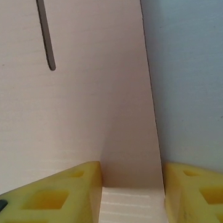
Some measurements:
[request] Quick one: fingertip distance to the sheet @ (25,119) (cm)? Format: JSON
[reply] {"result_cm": 4.9}
